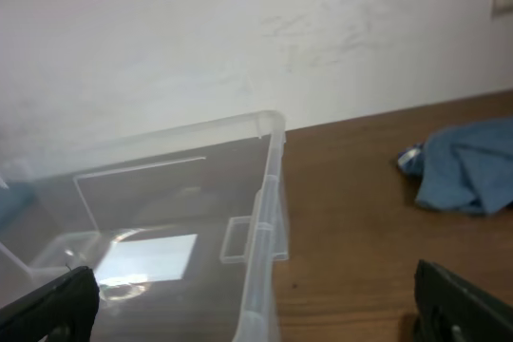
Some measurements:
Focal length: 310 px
Query: One statement says the cloth at pixel (x=481, y=161) is right of the image centre; another says it is left. Which should be accepted, the second or the first?
Result: the first
Query: Does the left side of the frame lie nearer to the cloth at pixel (x=481, y=161) than the right side does?
Result: no
Query: Assuming grippers parked at each side edge of the image and the closer one picks things up, will the right gripper pick up the container at pixel (x=154, y=207)?
Result: no
